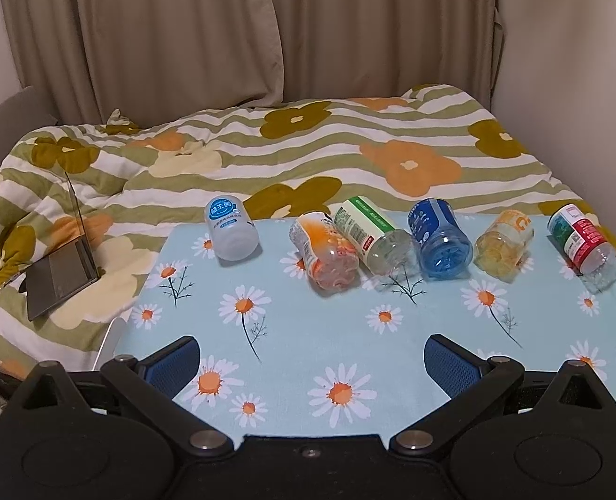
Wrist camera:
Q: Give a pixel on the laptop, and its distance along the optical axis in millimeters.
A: (63,262), 761 mm
